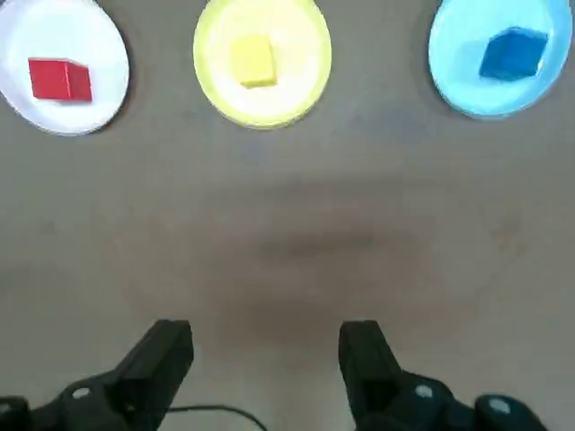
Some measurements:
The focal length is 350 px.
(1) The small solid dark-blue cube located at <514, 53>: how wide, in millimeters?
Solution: 65 mm
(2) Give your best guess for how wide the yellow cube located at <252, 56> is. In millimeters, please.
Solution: 52 mm
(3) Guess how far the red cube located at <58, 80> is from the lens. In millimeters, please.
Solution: 438 mm
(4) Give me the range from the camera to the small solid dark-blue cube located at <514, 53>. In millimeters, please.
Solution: 429 mm
